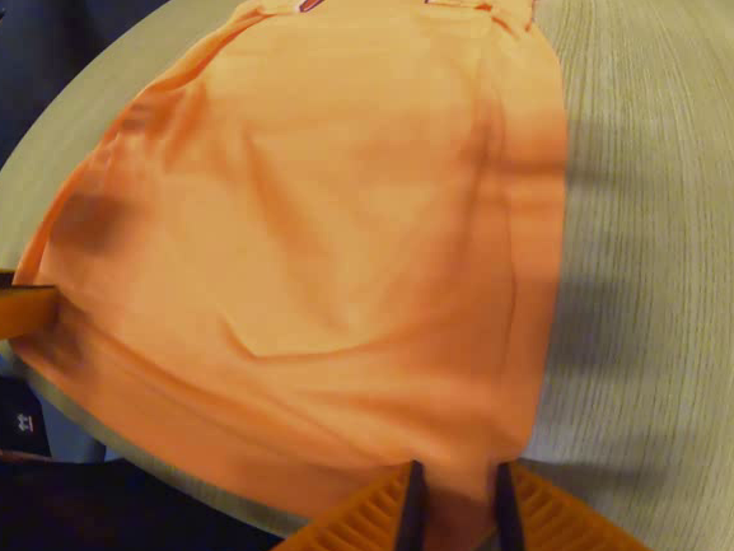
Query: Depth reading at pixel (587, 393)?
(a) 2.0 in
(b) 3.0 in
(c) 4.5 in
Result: c
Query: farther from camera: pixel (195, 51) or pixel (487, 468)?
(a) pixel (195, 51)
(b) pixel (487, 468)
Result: a
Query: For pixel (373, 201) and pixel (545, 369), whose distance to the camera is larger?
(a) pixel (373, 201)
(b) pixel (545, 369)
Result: a
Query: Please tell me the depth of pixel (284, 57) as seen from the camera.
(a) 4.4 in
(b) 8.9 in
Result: b
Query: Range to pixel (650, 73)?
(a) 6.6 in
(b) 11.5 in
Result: a
